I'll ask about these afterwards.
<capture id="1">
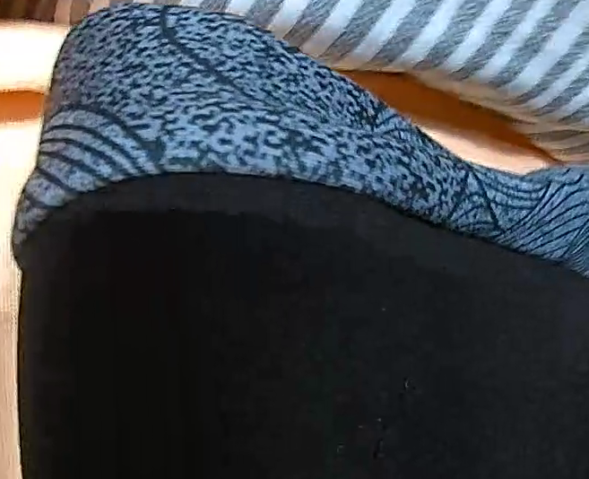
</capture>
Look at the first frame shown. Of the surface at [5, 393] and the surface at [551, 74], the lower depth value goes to the surface at [5, 393].
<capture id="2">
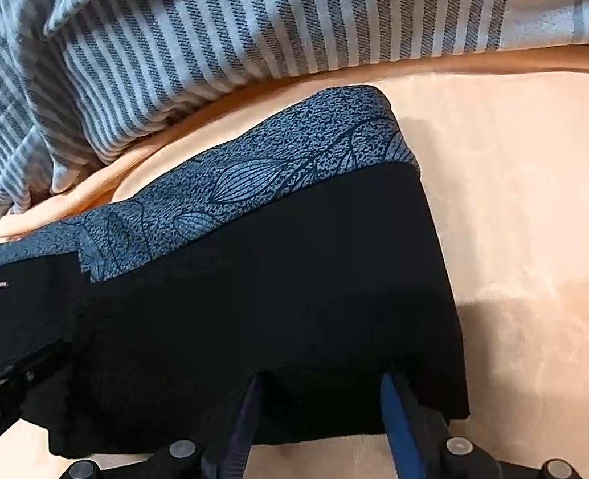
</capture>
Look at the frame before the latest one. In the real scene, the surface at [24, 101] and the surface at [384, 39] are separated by 14 centimeters, point to point.
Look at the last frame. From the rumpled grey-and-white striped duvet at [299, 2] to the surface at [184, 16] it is 7 centimeters.
